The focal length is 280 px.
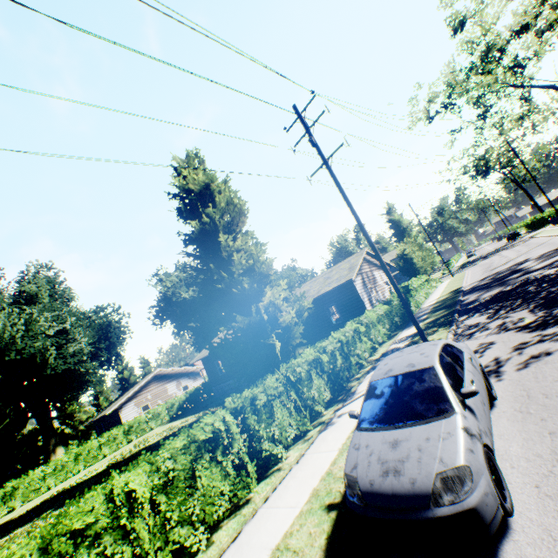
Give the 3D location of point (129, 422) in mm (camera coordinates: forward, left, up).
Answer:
(27500, 14738, -14137)

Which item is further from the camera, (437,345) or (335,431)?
(335,431)

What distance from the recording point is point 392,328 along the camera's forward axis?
18.3 metres

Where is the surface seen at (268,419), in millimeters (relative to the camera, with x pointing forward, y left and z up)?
(7660, 275, -3866)

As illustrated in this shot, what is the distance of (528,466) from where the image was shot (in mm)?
3910

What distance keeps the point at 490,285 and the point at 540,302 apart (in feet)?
32.1

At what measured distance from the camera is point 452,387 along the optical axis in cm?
442

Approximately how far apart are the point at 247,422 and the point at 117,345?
1526 inches

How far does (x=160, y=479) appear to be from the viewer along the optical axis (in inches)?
212

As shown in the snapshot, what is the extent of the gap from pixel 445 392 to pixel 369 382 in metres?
1.51

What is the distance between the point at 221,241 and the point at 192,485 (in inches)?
694

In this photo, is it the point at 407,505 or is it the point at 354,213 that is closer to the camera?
the point at 407,505

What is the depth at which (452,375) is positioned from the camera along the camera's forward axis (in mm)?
4766

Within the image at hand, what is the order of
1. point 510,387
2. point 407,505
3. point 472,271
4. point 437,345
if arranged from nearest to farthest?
point 407,505, point 437,345, point 510,387, point 472,271

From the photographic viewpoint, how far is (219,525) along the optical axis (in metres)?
6.08

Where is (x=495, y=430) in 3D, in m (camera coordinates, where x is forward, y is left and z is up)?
(4.95, -3.84, -2.68)

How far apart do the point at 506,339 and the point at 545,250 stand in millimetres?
20994

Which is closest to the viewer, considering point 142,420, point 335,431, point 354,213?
point 335,431

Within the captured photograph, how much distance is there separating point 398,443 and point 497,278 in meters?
22.2

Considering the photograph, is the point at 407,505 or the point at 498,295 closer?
the point at 407,505

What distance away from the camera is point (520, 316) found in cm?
1012

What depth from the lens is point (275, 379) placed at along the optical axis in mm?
8812

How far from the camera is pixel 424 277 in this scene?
1203 inches
